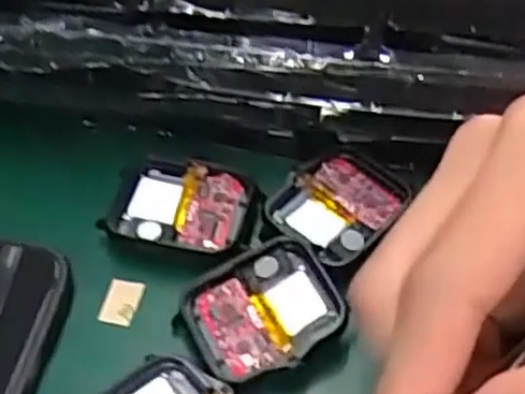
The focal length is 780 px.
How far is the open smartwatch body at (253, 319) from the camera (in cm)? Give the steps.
Endpoints: (198, 350), (328, 274)
Actual span ≈ 4.4 cm
Span in the image = √((328 − 198)² + (350 − 274)²) = 151 px
Depth = focal length × actual span / span in the image = 780 × 4.4 / 151 = 22.7 cm
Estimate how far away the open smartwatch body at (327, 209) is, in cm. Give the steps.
Endpoints: (395, 177), (322, 263)
Actual span ≈ 3.7 cm
Span in the image = √((395 − 322)² + (263 − 177)²) = 113 px
Depth = focal length × actual span / span in the image = 780 × 3.7 / 113 = 25.5 cm
